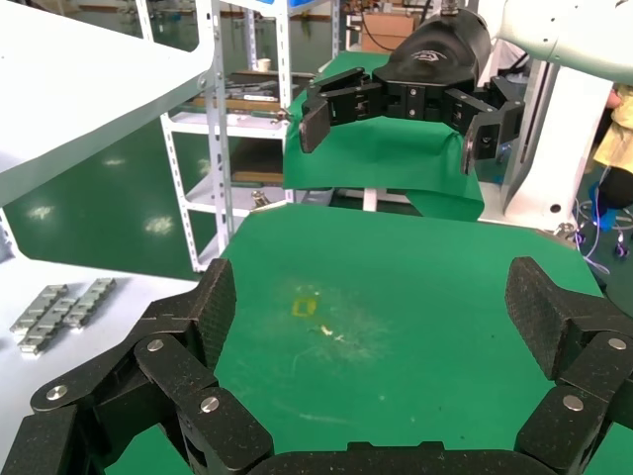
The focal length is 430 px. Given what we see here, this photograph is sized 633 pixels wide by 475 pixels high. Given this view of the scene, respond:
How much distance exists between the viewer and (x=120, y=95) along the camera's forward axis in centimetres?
45.2

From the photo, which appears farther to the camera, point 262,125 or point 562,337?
point 262,125

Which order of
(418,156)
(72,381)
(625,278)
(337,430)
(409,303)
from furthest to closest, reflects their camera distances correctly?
(625,278) → (418,156) → (409,303) → (337,430) → (72,381)

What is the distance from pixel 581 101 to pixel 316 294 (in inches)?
59.78

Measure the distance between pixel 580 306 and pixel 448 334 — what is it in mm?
453

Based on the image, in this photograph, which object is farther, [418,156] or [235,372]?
[418,156]

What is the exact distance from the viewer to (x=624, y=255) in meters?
2.219

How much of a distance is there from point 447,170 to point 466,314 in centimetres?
81.4

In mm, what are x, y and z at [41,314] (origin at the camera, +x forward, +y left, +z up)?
(706, 440, -123)

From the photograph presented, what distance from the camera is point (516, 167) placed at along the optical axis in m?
1.844

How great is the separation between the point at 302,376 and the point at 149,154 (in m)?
2.932

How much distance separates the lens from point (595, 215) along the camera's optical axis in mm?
1990

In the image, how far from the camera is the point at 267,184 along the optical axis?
1860 millimetres

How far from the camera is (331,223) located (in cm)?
76.7

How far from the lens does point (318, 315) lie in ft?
1.885

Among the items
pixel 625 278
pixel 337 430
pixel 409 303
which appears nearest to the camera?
pixel 337 430

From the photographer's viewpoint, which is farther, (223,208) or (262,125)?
(262,125)

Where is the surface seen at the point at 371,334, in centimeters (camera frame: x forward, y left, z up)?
(54.8, -7.1, -12.5)

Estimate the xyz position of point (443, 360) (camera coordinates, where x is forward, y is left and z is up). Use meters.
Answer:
(0.513, -0.155, -0.150)

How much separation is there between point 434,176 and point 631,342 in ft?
4.176

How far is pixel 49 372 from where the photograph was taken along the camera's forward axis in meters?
0.625

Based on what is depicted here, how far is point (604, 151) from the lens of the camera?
193.0cm

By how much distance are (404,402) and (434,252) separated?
30.1 cm
